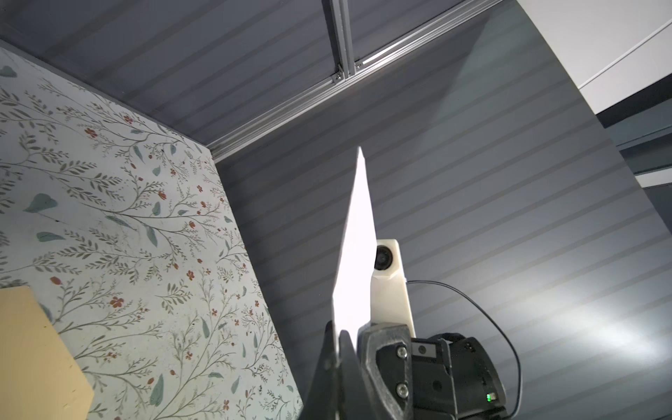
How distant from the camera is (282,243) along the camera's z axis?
668 mm

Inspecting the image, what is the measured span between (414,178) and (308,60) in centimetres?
38.2

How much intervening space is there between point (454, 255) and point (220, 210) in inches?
23.58

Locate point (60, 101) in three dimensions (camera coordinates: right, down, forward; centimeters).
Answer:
(-39.5, -14.5, 33.6)

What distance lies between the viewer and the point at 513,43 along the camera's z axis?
2.001 feet

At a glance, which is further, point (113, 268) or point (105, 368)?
point (113, 268)

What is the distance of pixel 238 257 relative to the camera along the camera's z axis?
58.7 centimetres

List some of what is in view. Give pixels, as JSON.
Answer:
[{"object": "sheet", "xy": [358, 254]}]

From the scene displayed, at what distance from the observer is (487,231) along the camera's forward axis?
1.906ft

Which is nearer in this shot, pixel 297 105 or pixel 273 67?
pixel 273 67

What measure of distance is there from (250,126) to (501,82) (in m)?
0.688

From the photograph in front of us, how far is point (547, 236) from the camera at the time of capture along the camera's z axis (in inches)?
21.97

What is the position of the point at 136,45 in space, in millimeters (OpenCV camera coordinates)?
(-334, -257, 393)

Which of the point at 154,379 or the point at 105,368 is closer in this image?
the point at 105,368

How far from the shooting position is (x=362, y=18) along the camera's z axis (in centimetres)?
52.5

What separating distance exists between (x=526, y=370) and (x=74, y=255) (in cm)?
85.0

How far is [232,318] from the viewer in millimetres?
480

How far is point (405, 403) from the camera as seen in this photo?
0.148 metres
